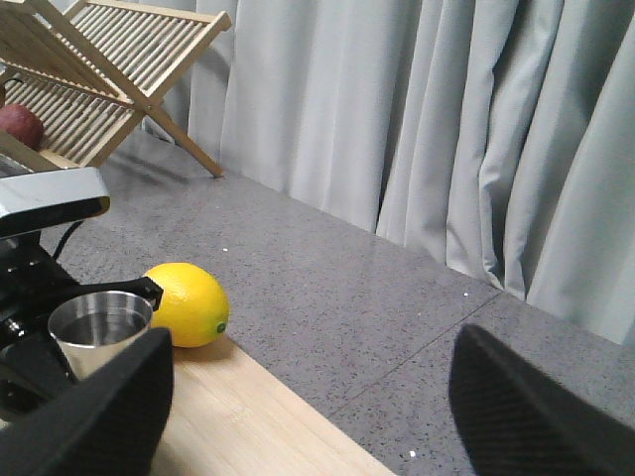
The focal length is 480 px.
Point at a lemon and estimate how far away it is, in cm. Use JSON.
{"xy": [194, 302], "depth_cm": 37.3}
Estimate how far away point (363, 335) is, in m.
0.483
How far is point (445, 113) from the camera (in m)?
0.602
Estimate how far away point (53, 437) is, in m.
0.070
